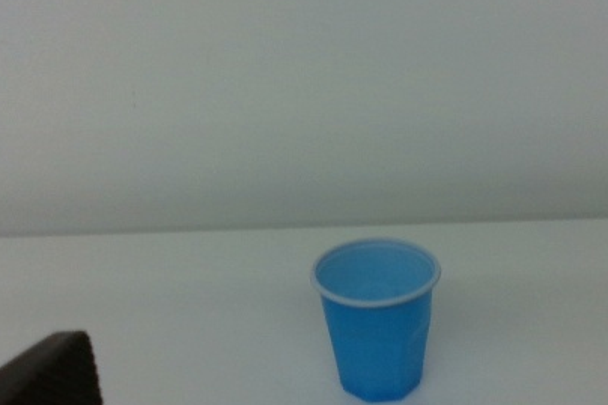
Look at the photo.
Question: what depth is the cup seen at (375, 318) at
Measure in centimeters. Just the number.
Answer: 34.3

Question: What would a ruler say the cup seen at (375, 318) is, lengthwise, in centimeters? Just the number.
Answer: 8.9

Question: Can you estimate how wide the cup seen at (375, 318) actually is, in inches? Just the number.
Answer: 2.2

